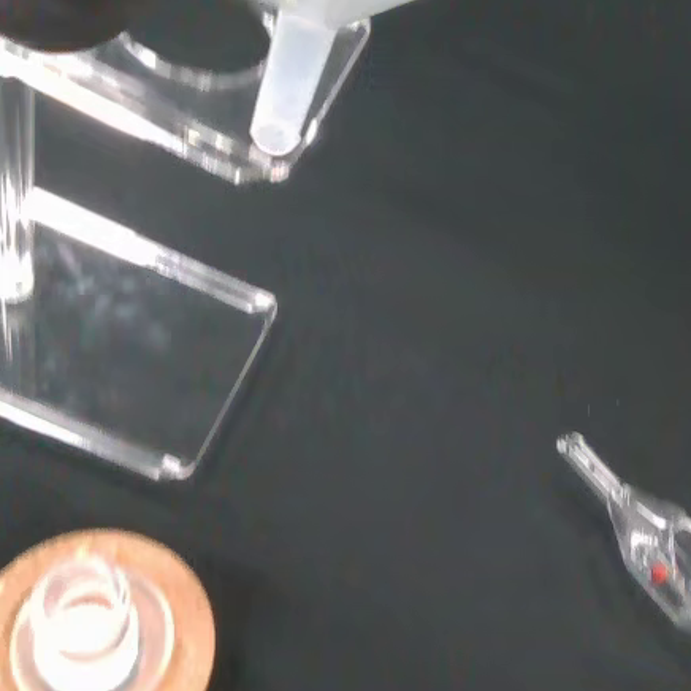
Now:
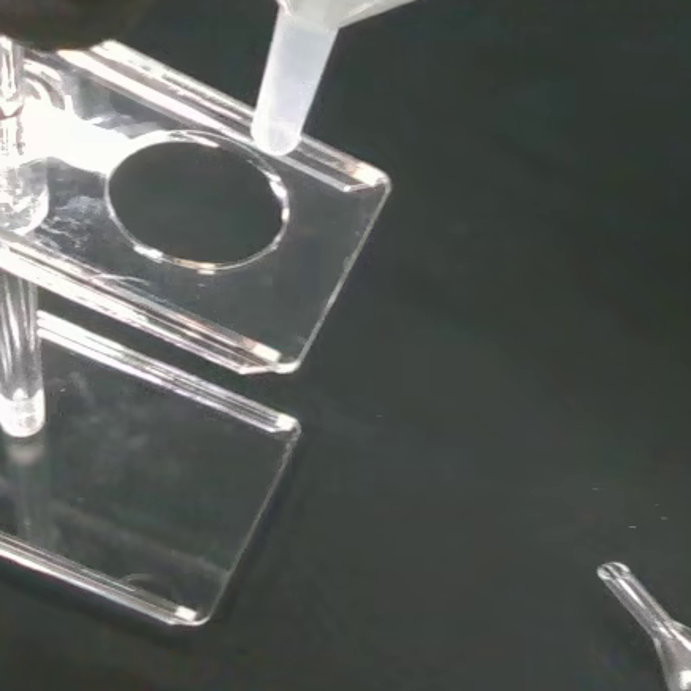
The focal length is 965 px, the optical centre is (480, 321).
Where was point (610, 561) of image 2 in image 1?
[568, 433]
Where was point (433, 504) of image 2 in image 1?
[403, 382]
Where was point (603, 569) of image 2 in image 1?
[560, 440]
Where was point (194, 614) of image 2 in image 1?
[177, 468]
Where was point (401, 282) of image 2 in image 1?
[373, 184]
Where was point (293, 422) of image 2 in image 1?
[271, 301]
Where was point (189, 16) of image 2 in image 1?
out of view
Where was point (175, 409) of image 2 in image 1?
[157, 285]
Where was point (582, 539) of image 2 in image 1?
[543, 419]
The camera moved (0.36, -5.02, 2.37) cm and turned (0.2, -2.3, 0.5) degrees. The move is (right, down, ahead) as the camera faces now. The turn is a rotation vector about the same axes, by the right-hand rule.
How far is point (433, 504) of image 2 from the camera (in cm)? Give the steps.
Same point in image 1: (403, 382)
Lens distortion: small
Without the rotation = (403, 382) rotated by (-0.2, 2.3, -0.5) degrees = (442, 386)
Parallax in y = 386 - 504 = -118 px
Pixels from centre = 386 - 321 = 65 px
Depth = (focal length * move down - pixels from centre * move ahead) / parallax = (965 * (-5.02) - 65 * 2.37) / (-118) = (-4844.3 - 154.05) / (-118) = -4998.35 / (-118) = 42.4 cm
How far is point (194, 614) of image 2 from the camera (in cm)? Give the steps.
Same point in image 1: (177, 468)
Lens distortion: small
Without the rotation = (177, 468) rotated by (-0.2, 2.3, -0.5) degrees = (220, 472)
Parallax in y = 472 - 614 = -142 px
Pixels from centre = 472 - 321 = 151 px
Depth = (focal length * move down - pixels from centre * move ahead) / parallax = (965 * (-5.02) - 151 * 2.37) / (-142) = (-4844.3 - 357.87) / (-142) = -5202.17 / (-142) = 36.6 cm
